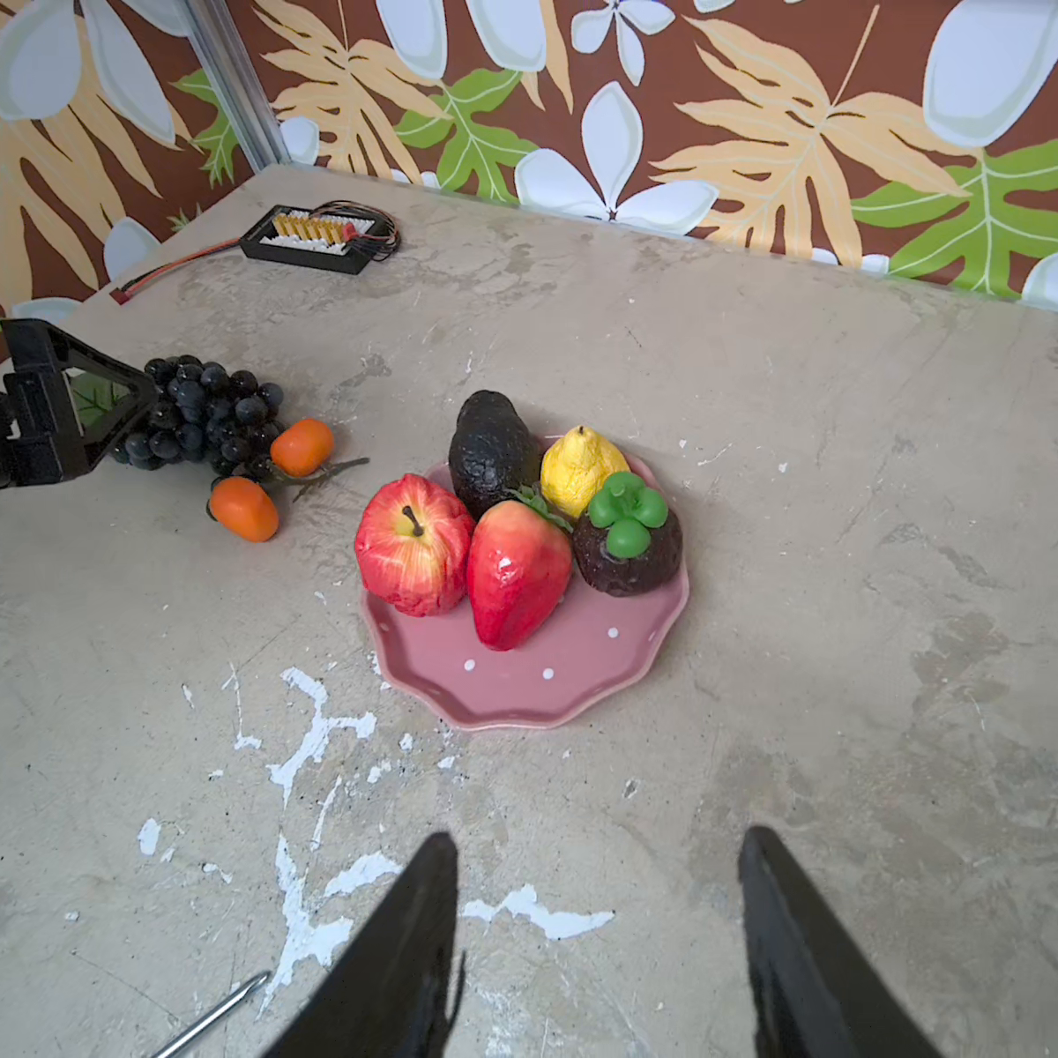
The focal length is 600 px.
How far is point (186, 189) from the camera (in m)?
0.704
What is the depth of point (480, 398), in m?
0.379
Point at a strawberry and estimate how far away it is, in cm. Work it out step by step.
Location: (521, 548)
Edges: (504, 501), (532, 633)
Size in pixels = √((532 - 504)² + (633 - 501)²) = 135 px
Real size ≈ 7.0 cm
Distance = focal length × real size / size in pixels = 600 × 7.0 / 135 = 31.1 cm
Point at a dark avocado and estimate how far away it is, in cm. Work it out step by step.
Location: (492, 450)
Edges: (450, 471), (526, 426)
Size in pixels = √((526 - 450)² + (471 - 426)²) = 88 px
Real size ≈ 5.3 cm
Distance = focal length × real size / size in pixels = 600 × 5.3 / 88 = 36.1 cm
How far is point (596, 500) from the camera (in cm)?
32.1
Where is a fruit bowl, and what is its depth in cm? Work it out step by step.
Location: (592, 648)
Edges: (379, 669), (665, 636)
Size in pixels = √((665 - 379)² + (669 - 636)²) = 288 px
Real size ≈ 15.8 cm
Distance = focal length × real size / size in pixels = 600 × 15.8 / 288 = 32.9 cm
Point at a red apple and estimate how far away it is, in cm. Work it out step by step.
Location: (415, 523)
Edges: (356, 538), (468, 552)
Size in pixels = √((468 - 356)² + (552 - 538)²) = 113 px
Real size ≈ 5.7 cm
Distance = focal length × real size / size in pixels = 600 × 5.7 / 113 = 30.3 cm
